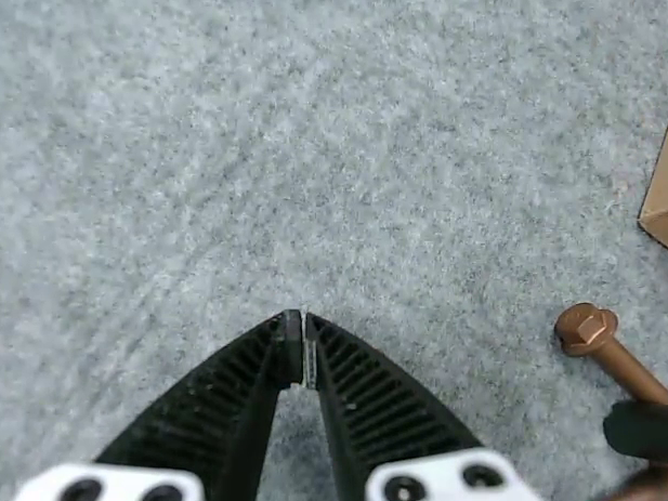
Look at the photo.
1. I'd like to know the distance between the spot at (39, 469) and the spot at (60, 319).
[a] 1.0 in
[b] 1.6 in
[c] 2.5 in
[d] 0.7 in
[b]
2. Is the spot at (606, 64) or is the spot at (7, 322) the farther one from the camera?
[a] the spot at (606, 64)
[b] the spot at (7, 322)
[a]
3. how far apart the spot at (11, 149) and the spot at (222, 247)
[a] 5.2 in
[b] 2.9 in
[b]
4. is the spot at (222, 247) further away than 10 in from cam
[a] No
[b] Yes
[a]
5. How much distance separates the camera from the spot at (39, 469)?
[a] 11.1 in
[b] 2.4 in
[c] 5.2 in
[c]
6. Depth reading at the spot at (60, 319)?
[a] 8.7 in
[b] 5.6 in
[b]
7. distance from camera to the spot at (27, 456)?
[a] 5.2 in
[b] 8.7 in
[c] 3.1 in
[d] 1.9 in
[a]
